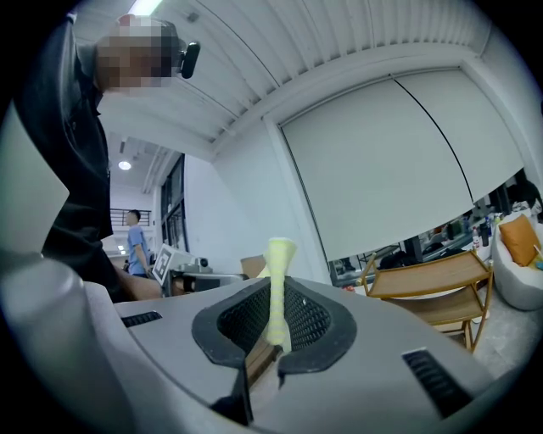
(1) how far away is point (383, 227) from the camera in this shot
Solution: About 95.4cm.
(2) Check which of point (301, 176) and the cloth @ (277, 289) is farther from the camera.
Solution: I think point (301, 176).
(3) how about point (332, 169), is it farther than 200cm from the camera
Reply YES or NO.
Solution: NO
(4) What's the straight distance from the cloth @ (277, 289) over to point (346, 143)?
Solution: I'd say 151.1cm.
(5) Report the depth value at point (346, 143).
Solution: I'd say 114.0cm.
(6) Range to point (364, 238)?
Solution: 103.4cm, roughly.
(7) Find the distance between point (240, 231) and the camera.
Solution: 153.7cm.
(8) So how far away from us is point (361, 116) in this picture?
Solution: Depth: 104.1cm.
